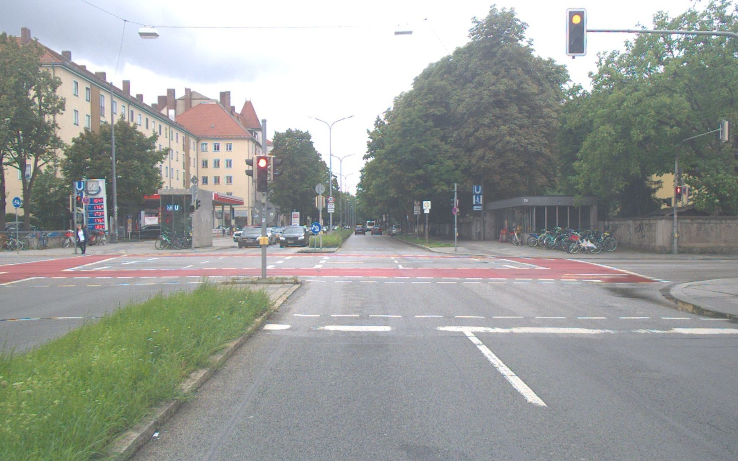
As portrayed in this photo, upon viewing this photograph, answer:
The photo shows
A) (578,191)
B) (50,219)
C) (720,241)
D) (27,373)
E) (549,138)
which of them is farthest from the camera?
(50,219)

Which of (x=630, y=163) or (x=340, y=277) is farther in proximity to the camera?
(x=630, y=163)

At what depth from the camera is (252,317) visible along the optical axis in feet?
30.3

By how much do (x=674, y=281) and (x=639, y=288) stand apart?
2.81 metres

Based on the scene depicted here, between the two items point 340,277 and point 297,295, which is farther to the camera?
point 340,277

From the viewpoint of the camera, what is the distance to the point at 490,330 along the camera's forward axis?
31.5ft

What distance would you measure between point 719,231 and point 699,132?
5.03 m

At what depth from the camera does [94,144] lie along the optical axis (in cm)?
5861

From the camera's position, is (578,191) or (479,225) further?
(479,225)

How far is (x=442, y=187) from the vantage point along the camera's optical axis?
53414 mm

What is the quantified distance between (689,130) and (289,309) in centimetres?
2982

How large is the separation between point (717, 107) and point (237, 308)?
37.2 metres

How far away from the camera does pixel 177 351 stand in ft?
20.0

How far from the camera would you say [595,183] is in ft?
124

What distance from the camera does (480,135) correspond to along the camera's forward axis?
53215 millimetres

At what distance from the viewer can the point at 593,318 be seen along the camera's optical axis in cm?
1091

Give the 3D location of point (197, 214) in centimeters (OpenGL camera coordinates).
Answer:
(-1151, 100, -4444)

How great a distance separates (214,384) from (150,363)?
87 cm

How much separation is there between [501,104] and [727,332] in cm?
5032

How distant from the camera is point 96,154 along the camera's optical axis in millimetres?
60725

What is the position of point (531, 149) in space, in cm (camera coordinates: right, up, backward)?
(1323, 624, -5366)

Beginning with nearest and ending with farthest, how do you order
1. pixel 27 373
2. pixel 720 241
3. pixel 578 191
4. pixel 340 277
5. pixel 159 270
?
pixel 27 373 < pixel 340 277 < pixel 159 270 < pixel 720 241 < pixel 578 191

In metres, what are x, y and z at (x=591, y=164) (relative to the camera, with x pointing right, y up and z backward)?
(12.33, 3.49, -36.58)
